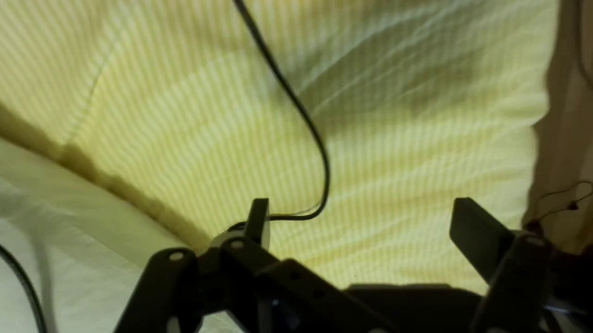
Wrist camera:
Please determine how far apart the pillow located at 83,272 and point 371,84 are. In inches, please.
9.9 in
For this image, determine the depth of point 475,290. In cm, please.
42.1 cm
